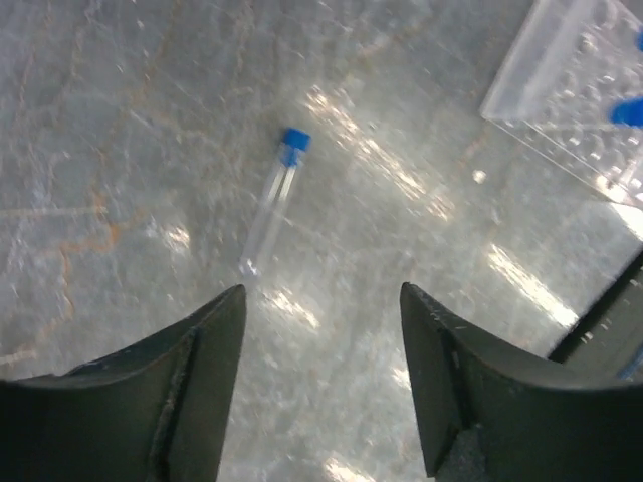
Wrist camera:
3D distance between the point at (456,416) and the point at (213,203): 168 millimeters
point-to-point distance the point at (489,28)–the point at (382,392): 239 millimeters
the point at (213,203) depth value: 212 millimeters
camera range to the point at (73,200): 195 millimeters
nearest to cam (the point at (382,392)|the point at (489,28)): The point at (489,28)
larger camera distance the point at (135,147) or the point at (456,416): The point at (135,147)
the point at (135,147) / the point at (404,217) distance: 154 millimeters
